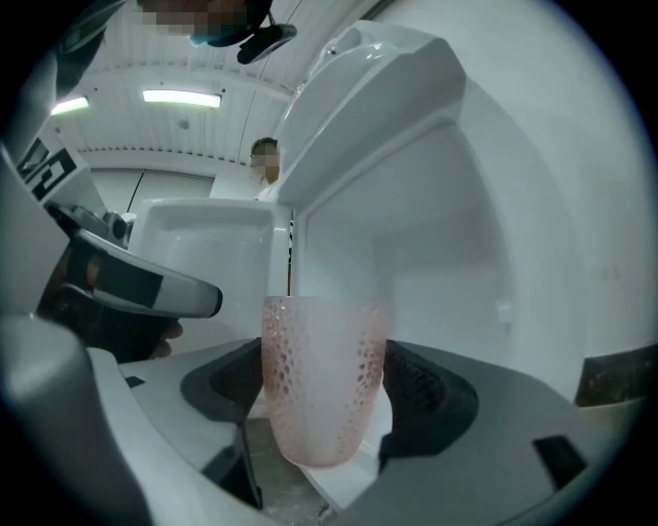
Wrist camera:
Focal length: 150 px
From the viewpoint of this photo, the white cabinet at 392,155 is 0.123 m away.
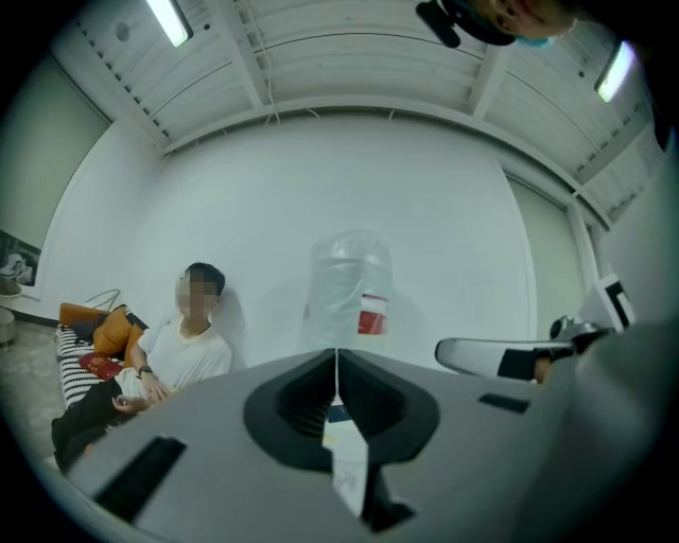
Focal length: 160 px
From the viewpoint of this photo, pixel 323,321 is 0.356 m away.
